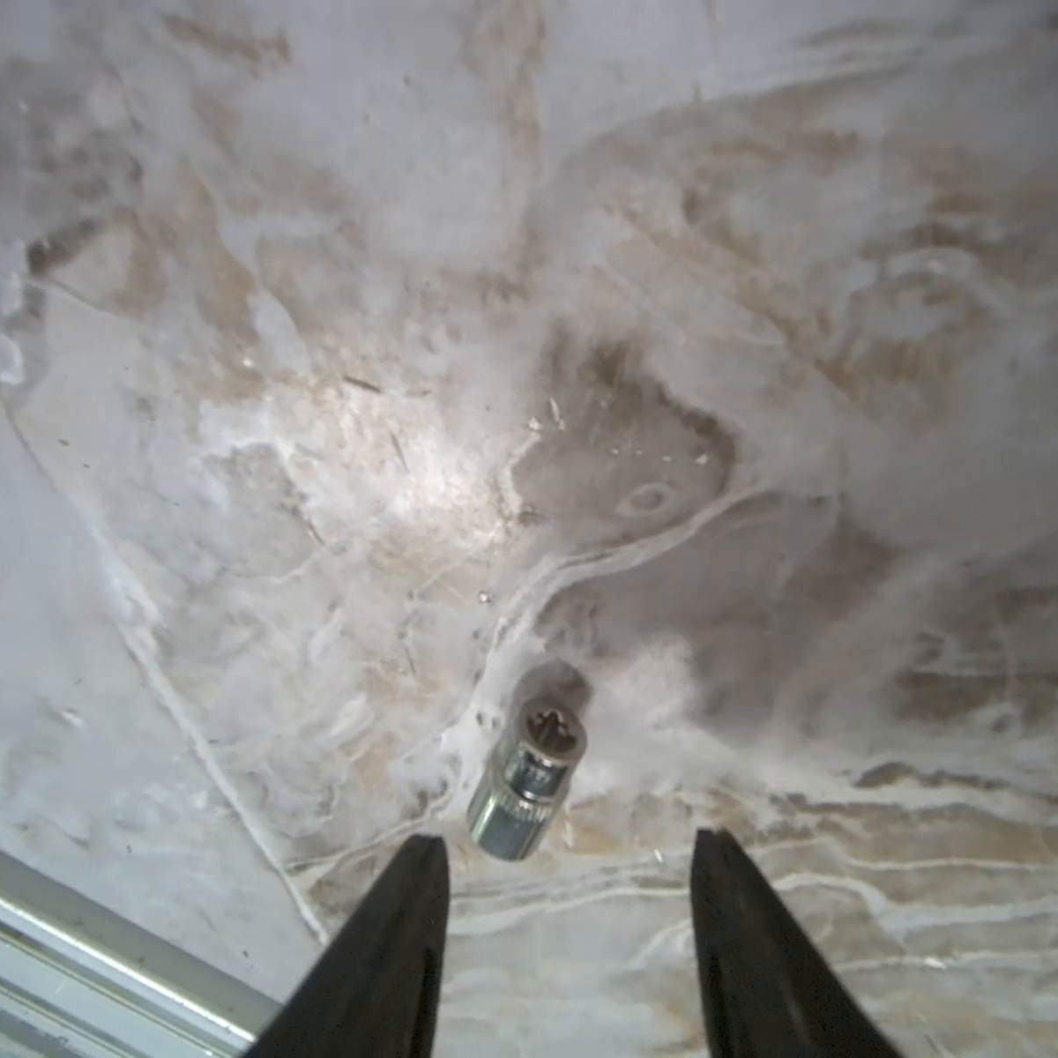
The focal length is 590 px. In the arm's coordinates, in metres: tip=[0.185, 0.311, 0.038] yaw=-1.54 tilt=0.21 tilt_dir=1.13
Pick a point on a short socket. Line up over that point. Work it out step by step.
Short socket: at (540, 747)
Going straight down, the gripper lands at: (598, 753)
Error right in the picture: about -0.010 m
Error up in the picture: about 0.009 m
Picture right, in the arm's axes = (cos(yaw), sin(yaw)) = (cos(-1.54), sin(-1.54)) = (0.031, -1.000)
Picture up, in the arm's axes = (-sin(yaw), cos(yaw)) = (1.000, 0.031)
Move = error right * picture right + error up * picture up = -0.010 * (0.031, -1.000) + 0.009 * (1.000, 0.031) = (0.009, 0.010) m
Target = tip + move = (0.185, 0.311) + (0.009, 0.010) = (0.194, 0.321) m
Length of the move = sqrt(0.009^2 + 0.010^2) = 0.013 m
Lined up to begin with (within 0.02 m)? 0.013 < 0.02, so yes
